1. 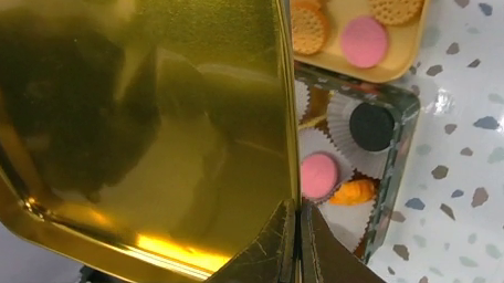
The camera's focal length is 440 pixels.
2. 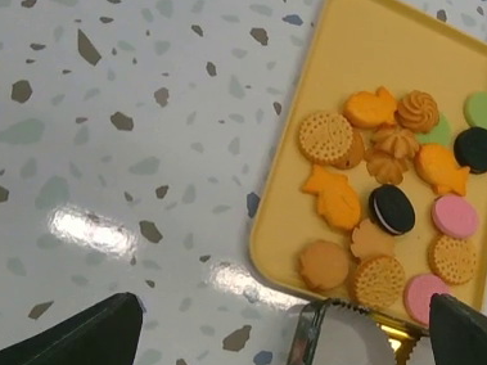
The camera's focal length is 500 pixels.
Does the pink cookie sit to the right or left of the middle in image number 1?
Right.
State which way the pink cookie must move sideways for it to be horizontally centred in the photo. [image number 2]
Left.
